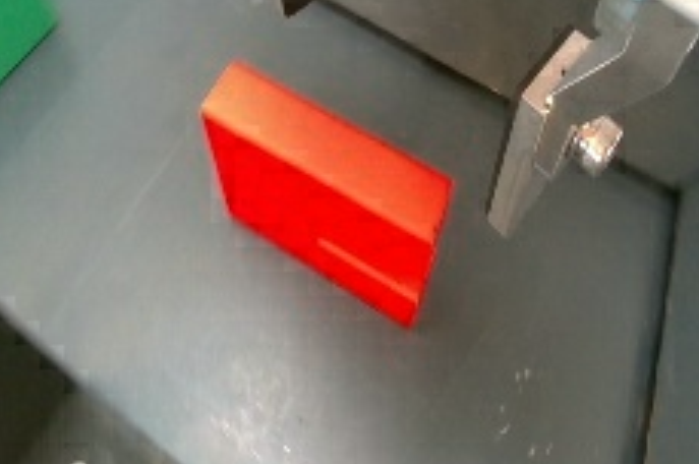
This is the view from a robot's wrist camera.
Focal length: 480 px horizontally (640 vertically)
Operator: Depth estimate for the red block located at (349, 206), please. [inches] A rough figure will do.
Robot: Around 7in.
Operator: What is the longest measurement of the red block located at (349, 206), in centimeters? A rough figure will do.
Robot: Around 10cm.
